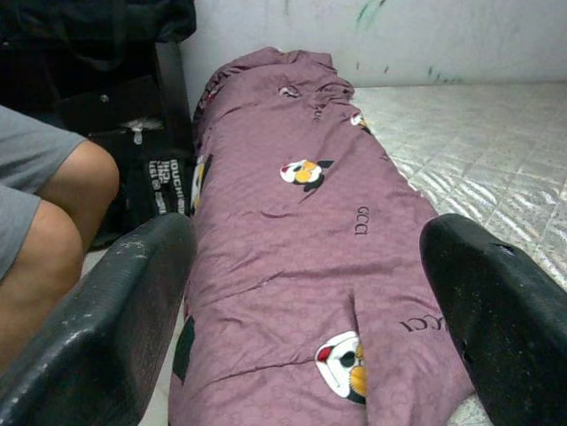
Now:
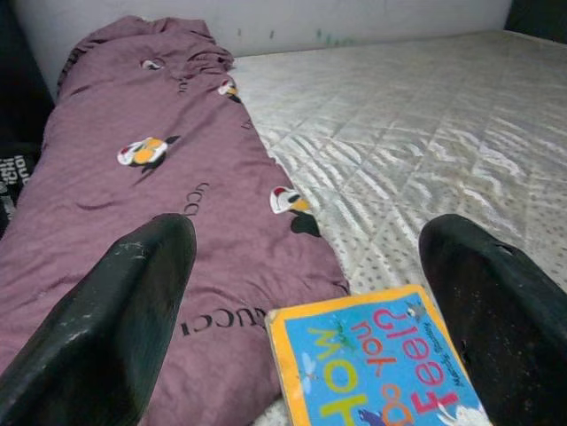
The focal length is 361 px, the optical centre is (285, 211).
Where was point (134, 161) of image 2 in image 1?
[296, 179]
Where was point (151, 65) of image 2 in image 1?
[286, 92]
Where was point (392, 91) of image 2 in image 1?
[511, 136]
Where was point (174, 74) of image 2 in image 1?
[311, 103]
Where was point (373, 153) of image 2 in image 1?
[506, 196]
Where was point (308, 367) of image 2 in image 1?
hidden
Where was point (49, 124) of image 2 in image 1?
[210, 138]
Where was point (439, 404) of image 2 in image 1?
out of view
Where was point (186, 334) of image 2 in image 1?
[410, 330]
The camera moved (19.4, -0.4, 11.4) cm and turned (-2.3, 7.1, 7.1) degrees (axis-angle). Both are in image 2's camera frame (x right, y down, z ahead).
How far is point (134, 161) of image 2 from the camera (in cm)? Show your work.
Match in image 1: (296, 179)
Lens distortion: small
With the camera's turn undone = (296, 179) rotated by (2.3, -7.1, -7.1) degrees = (246, 166)
Disparity in x = 246 - 134 = 112 px
Pixels from centre = 246 - 285 = -39 px
Depth = (focal length × move right - pixels from centre × move ahead) / disparity = (361 × 19.4 - (-39) × 11.4) / 112 = (7003.4 - (-444.6)) / 112 = 7448 / 112 = 66.5 cm
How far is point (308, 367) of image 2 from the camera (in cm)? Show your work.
Match in image 1: hidden, so can't triangulate
Depth by eye ≈ 32.7 cm
